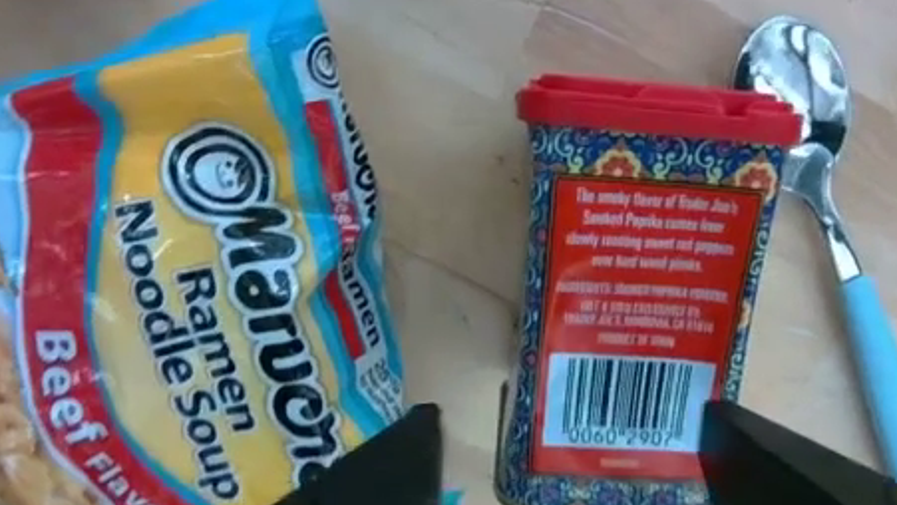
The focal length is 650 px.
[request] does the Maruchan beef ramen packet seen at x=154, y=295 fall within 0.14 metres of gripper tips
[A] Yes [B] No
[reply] A
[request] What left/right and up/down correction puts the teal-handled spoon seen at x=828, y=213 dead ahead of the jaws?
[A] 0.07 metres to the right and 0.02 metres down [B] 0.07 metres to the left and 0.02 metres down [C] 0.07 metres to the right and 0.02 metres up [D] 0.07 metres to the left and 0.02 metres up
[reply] C
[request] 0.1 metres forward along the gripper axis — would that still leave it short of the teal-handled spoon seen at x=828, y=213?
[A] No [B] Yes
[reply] A
